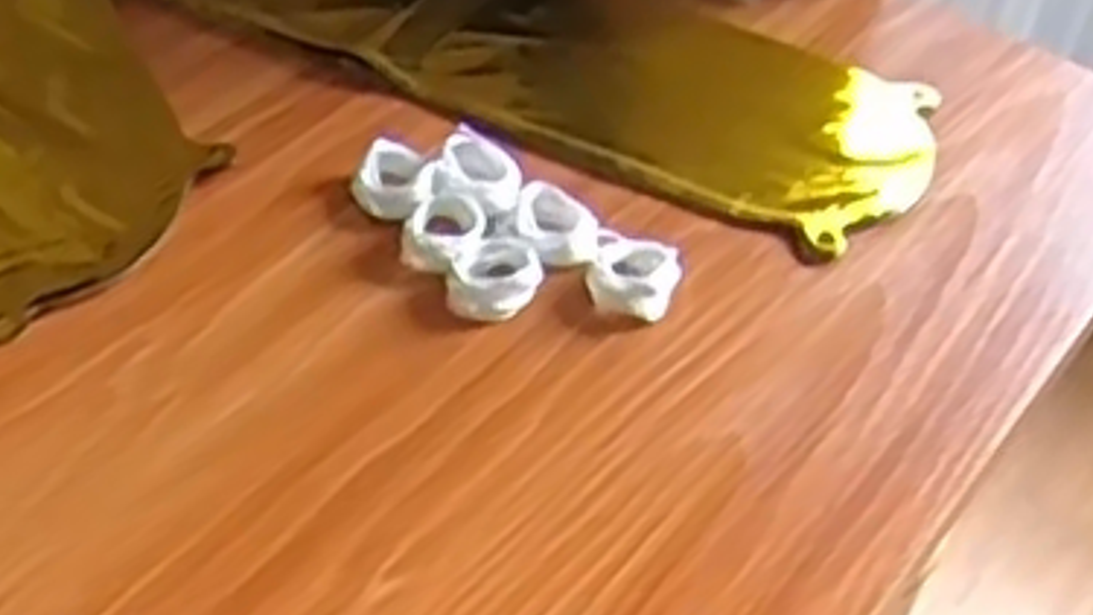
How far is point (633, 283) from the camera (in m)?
0.517
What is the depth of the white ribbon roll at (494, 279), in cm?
51.4
